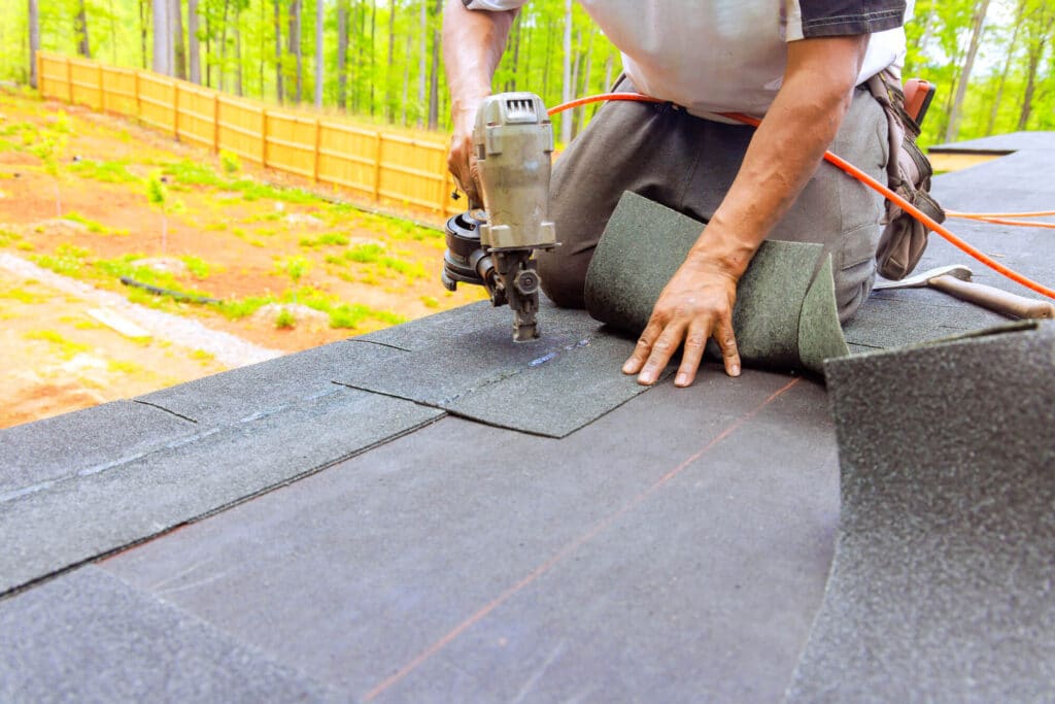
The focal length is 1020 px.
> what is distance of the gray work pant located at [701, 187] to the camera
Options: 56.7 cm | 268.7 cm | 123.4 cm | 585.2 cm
123.4 cm
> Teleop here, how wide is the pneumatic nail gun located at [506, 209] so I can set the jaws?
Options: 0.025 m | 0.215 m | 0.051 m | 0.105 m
0.105 m
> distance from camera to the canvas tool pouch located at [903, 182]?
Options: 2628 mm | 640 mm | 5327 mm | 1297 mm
1297 mm
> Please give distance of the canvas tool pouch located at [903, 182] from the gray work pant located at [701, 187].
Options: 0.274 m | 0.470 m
0.274 m
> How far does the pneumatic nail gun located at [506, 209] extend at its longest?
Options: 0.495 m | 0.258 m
0.258 m
